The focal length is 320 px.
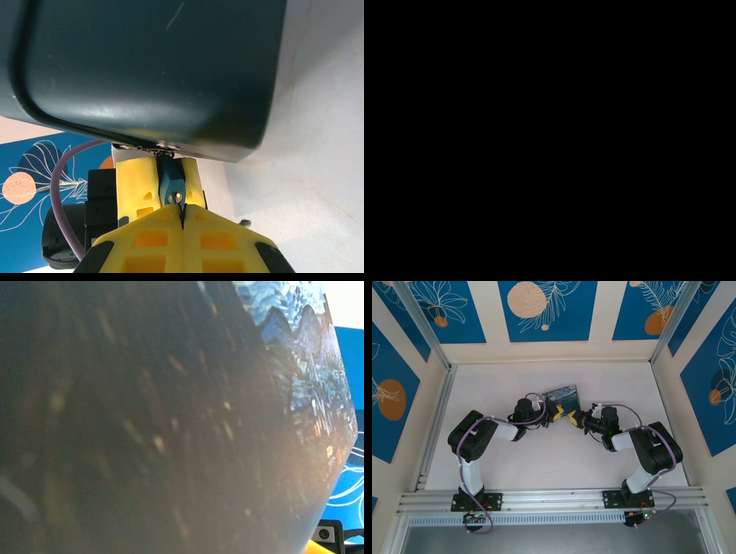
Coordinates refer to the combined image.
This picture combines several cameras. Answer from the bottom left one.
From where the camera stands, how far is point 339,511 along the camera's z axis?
0.612 m

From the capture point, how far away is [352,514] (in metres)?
0.606

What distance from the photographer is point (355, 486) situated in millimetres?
601

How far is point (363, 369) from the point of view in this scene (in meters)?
0.581

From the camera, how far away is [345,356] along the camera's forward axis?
23.15 inches

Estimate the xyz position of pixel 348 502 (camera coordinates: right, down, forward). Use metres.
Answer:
(0.328, 0.168, 0.606)

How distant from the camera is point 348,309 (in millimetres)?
580

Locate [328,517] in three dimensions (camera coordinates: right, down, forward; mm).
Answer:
(292, 200, 616)

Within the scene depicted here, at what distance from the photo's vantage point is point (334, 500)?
0.613 metres

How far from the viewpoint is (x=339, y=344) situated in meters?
0.589

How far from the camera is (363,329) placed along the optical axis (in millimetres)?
576
